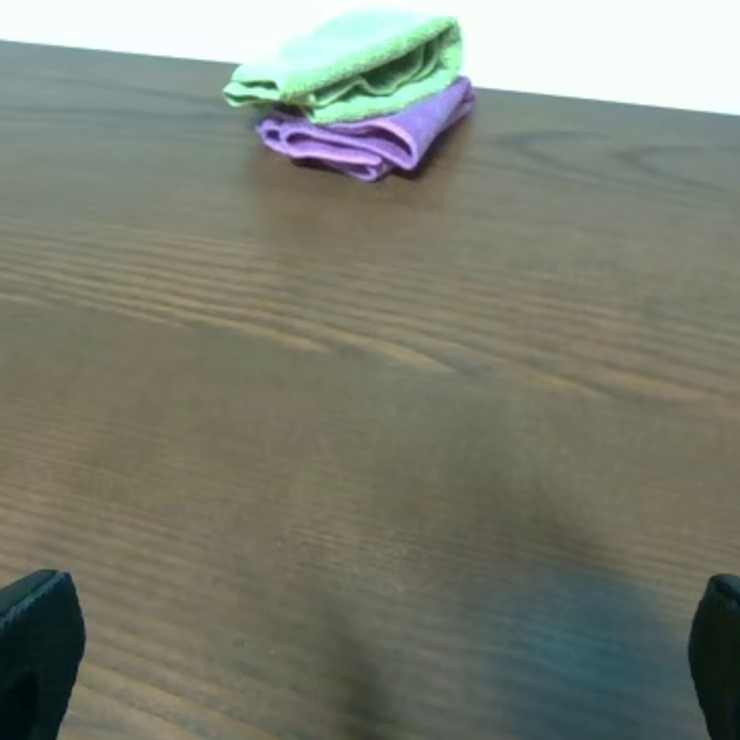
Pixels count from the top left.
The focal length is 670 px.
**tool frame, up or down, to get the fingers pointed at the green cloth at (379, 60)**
To aim directly at the green cloth at (379, 60), the end effector must shift, in its own frame, up.

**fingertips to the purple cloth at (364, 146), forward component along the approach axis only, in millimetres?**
About 389 millimetres.

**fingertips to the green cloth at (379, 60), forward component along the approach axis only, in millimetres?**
About 414 millimetres.

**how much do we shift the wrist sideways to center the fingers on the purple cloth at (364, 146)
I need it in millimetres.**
11 millimetres left to line up with the purple cloth at (364, 146).

